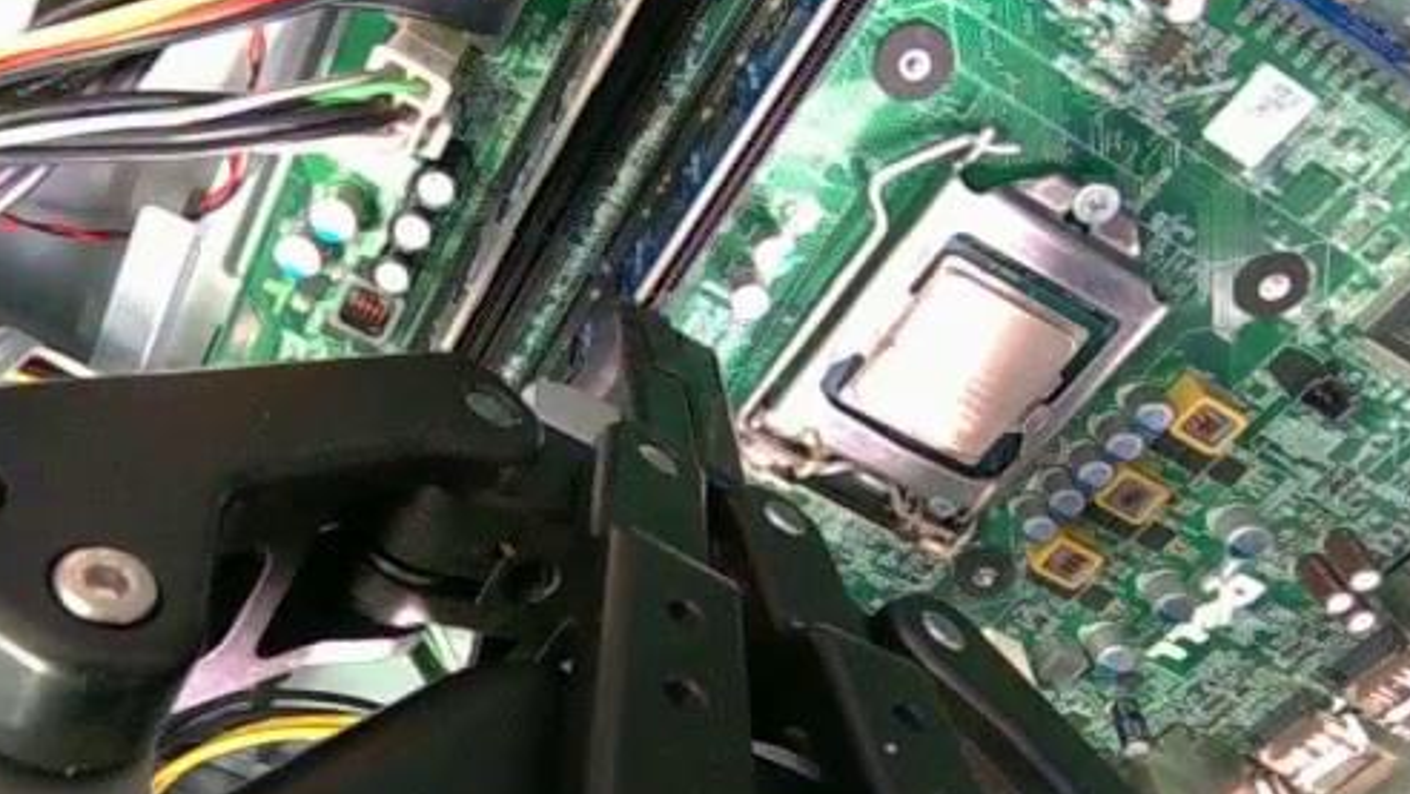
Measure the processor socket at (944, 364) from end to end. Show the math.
Real span ≈ 6.5 cm
Endpoints: (830, 492), (1071, 223)
Span in the image = √((1071 - 830)² + (492 - 223)²) = 361 px
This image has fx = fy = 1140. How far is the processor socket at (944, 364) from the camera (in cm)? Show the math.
Distance from the camera = focal length × real span / span in the image = 1140 × 6.5 / 361 = 20.5 cm
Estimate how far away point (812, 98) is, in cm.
18.0
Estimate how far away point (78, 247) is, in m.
0.22
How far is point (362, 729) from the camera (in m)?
0.08
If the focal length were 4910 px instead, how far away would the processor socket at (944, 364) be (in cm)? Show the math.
Distance from the camera = focal length × real span / span in the image = 4910 × 6.5 / 361 = 88.4 cm
